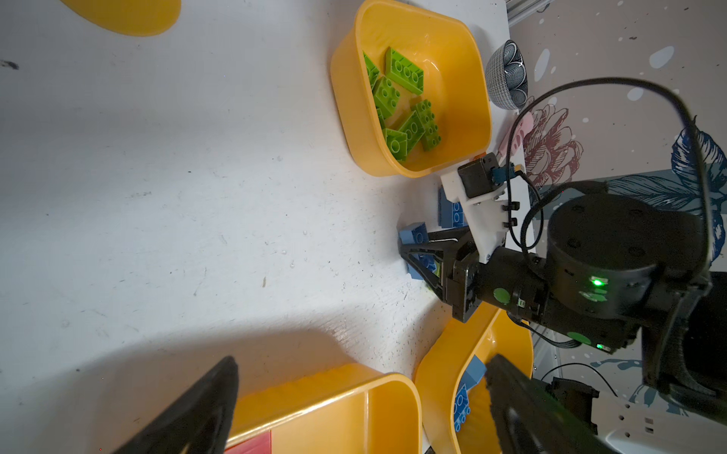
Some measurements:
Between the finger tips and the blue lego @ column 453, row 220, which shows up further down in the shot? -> the finger tips
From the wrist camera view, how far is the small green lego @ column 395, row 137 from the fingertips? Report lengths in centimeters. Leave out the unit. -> 24.5
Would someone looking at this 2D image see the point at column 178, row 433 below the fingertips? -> yes
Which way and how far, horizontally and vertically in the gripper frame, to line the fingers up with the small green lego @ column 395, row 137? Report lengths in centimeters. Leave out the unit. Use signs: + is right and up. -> [4.1, 3.7]
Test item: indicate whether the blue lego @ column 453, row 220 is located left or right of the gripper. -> right
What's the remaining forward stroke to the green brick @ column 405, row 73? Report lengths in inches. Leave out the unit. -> 13.0
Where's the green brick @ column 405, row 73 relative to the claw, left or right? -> right
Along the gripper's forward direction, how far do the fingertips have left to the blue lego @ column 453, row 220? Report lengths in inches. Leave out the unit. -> 11.0
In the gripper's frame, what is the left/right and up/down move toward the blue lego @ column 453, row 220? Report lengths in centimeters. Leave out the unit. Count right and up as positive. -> [13.9, -8.2]
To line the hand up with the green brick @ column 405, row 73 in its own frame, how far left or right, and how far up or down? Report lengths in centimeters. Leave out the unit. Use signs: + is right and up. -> [6.2, 10.0]
